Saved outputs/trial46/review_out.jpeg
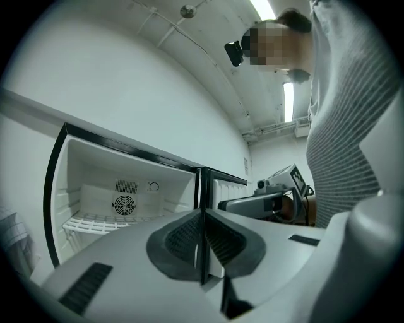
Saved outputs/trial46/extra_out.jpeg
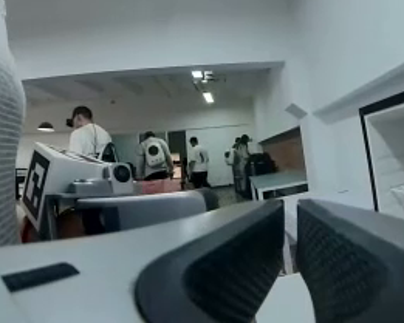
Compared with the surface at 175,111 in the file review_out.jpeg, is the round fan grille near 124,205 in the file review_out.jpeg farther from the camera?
no
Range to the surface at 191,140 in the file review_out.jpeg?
1.23 m
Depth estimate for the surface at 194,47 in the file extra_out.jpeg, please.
2.45 m
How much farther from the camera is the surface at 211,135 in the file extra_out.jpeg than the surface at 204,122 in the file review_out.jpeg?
3.38 m
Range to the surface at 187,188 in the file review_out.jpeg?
0.34 m
